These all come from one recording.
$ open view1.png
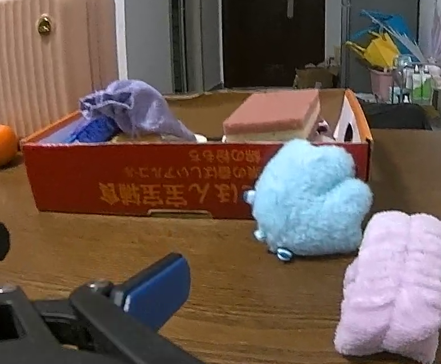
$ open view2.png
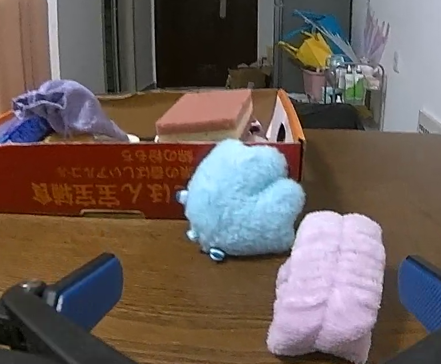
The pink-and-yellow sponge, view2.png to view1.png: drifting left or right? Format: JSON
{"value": "right"}
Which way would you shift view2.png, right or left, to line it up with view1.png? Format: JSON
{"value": "right"}
